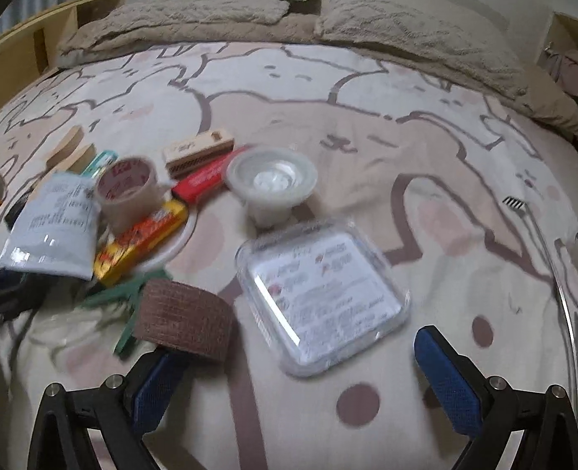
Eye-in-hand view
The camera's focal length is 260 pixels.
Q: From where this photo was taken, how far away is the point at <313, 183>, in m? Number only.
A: 0.140
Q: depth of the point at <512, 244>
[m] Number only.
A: 0.155
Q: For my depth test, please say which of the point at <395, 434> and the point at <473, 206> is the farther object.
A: point at <473, 206>
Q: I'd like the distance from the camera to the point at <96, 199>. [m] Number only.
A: 0.124
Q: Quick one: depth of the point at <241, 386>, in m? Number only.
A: 0.095
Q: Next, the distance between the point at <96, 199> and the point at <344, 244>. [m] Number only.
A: 0.152
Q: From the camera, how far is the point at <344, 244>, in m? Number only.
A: 0.144
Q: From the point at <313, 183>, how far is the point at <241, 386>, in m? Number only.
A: 0.109
